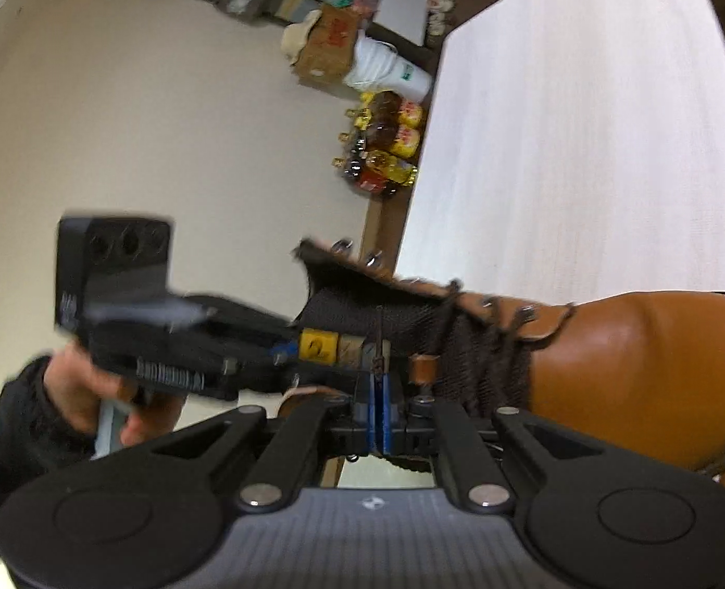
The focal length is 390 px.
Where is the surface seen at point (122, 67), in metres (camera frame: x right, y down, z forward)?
(-1.184, -1.106, 1.405)

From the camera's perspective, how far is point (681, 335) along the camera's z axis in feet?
0.40

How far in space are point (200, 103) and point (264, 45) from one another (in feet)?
1.68

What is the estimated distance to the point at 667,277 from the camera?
0.17 m

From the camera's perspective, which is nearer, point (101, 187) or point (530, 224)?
point (530, 224)

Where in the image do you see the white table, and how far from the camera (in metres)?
(582, 147), 0.243 metres

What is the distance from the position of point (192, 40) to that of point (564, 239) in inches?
82.77

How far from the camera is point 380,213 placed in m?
2.00

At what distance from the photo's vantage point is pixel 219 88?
163.7 cm

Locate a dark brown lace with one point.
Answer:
[377,340]

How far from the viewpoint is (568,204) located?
252 mm

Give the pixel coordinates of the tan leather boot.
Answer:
(649, 356)

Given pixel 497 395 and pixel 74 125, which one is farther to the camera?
pixel 74 125

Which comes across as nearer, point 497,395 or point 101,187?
point 497,395

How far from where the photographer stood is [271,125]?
1756mm

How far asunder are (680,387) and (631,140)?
0.17 m

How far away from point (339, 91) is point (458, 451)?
2186mm

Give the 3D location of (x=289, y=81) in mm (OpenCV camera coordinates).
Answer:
(-389, -1115, 1807)

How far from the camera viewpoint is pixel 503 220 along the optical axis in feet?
1.05

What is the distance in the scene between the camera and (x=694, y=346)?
0.11 m
